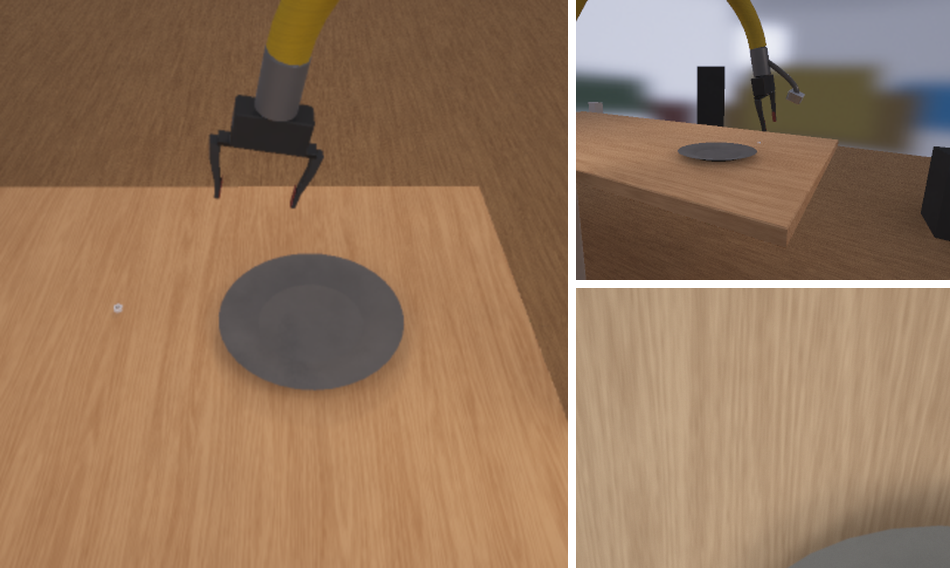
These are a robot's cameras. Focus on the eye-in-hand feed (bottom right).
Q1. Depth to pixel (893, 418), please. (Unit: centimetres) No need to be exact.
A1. 16 centimetres

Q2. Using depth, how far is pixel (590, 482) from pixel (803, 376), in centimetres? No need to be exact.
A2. 13 centimetres

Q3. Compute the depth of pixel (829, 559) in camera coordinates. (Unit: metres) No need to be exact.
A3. 0.17 metres

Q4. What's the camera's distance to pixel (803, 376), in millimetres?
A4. 163 millimetres

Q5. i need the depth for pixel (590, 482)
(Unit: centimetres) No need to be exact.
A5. 21 centimetres

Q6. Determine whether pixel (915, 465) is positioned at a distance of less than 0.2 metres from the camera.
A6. yep

